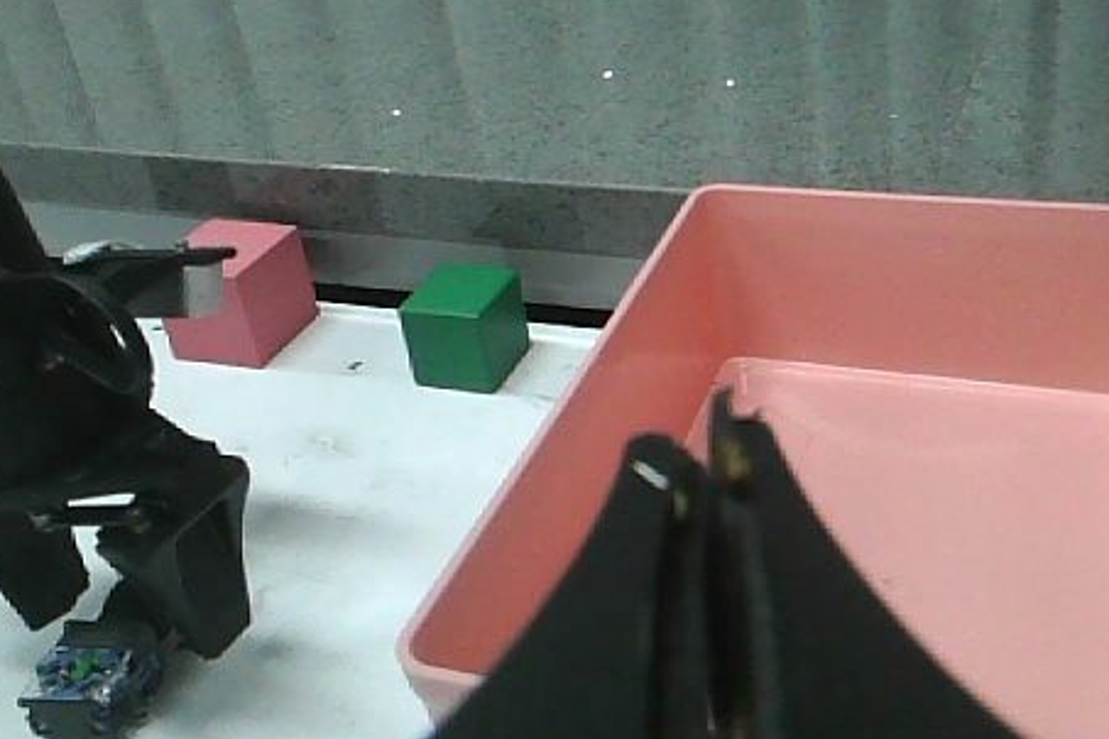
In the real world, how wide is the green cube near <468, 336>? 6.7 cm
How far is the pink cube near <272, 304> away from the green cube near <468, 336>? 13.9 cm
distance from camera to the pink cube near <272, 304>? 69.0 cm
